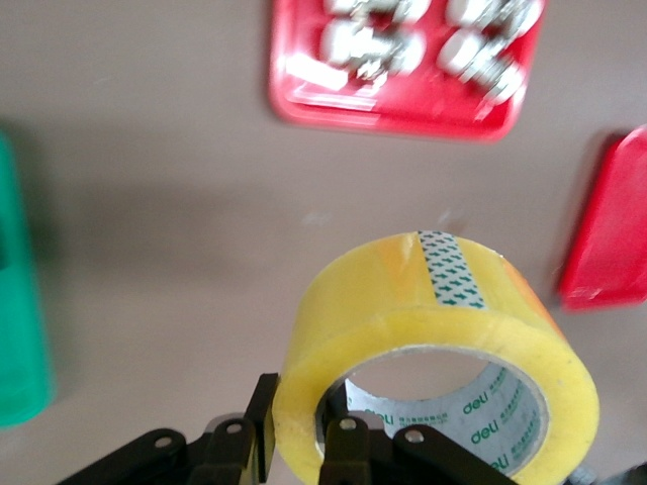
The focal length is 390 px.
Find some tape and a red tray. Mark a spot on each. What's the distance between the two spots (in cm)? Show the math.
Tape: pixel (414, 292), depth ≈ 11.6 cm
Red tray: pixel (428, 101), depth ≈ 49.4 cm
Gap across the image ≈ 22.2 cm
Depth gap = 49.4 - 11.6 = 37.8 cm
Straight-line distance = sqrt(gap across the image^2 + depth gap^2) = sqrt(22.2^2 + 37.8^2) = 43.8 cm
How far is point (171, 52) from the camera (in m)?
0.381
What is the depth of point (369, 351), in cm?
11.6
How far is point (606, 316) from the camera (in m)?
0.821
